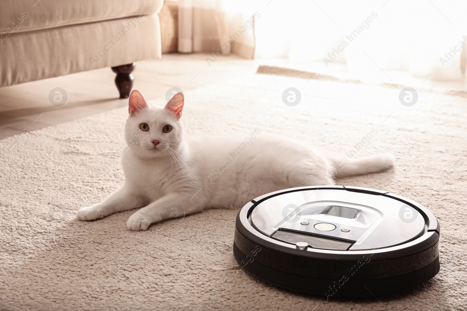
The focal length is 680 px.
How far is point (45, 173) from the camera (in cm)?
164.6
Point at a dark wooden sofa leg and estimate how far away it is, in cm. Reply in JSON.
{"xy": [124, 79], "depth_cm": 236.7}
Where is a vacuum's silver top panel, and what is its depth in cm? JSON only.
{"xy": [337, 219], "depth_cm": 127.1}
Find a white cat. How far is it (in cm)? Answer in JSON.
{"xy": [207, 167], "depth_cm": 149.1}
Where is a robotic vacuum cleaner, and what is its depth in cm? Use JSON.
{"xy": [337, 240], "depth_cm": 120.3}
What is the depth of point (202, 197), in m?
1.464
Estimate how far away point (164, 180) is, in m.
1.459
